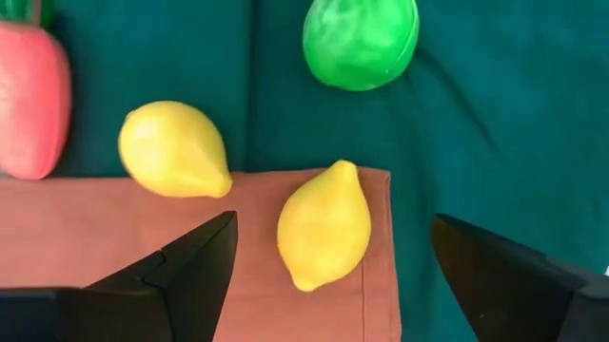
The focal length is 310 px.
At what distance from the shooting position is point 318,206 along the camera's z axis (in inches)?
5.38

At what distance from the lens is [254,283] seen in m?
0.165

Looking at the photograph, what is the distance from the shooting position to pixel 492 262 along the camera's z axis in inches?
3.09

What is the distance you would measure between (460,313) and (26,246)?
0.239 meters

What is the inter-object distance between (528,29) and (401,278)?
5.62 inches

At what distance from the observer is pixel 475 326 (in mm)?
86

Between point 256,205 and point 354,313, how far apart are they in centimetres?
7.8

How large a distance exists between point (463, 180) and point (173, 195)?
0.476 ft

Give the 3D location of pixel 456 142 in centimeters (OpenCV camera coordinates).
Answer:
(8.0, -1.6, 15.8)

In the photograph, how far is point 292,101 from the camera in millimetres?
158

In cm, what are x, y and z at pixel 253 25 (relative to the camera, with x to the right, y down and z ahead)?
(-2.4, -7.5, 15.5)

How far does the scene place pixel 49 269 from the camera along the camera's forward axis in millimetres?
169

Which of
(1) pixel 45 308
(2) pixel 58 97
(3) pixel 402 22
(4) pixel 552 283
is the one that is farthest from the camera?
(2) pixel 58 97

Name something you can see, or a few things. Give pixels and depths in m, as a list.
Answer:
- round green toy fruit (362, 40): 0.122 m
- dark green cloth (476, 133): 0.157 m
- orange cloth (249, 275): 0.165 m
- yellow plastic lemon (324, 226): 0.134 m
- orange toy carrot (33, 100): 0.140 m

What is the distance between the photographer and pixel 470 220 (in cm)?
16.1

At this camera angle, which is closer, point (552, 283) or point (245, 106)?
point (552, 283)

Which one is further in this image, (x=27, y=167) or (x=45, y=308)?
(x=27, y=167)

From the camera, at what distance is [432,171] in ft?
0.524
